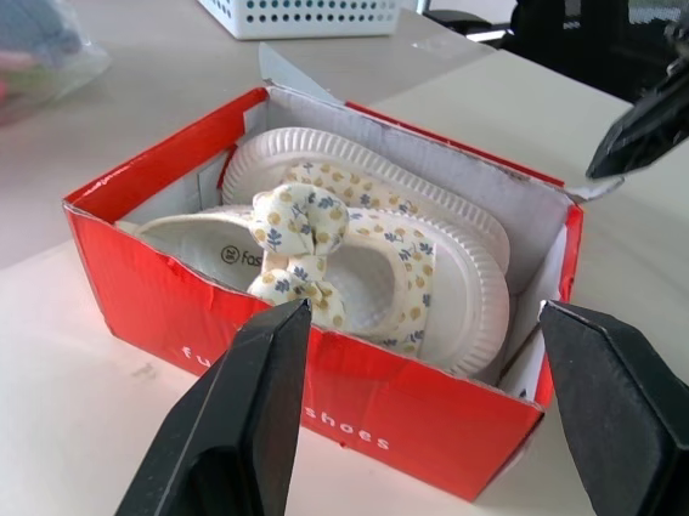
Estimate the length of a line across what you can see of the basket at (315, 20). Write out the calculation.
True span: about 18.5 cm
Edge pixels: (218, 20), (397, 20)
Span in pixels = 397 - 218 = 179 px
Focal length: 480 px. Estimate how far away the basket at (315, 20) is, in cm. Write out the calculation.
Distance = focal length * true span / span in pixels = 480 * 18.5 / 179 = 49.6 cm
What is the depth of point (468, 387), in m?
0.135
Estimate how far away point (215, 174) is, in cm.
22.8
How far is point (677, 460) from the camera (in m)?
0.061
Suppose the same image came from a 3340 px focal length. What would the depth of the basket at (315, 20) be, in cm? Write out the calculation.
Distance = focal length * true span / span in pixels = 3340 * 18.5 / 179 = 345.2 cm
